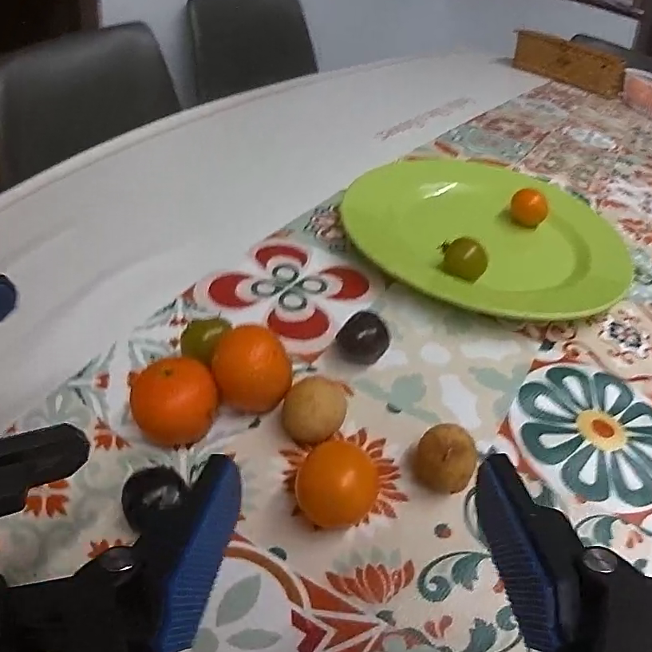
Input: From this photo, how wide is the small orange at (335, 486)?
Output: 3.1 centimetres
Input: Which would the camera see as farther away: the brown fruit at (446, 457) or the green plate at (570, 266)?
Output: the green plate
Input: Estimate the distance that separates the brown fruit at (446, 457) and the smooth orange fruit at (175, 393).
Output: 11.3 centimetres
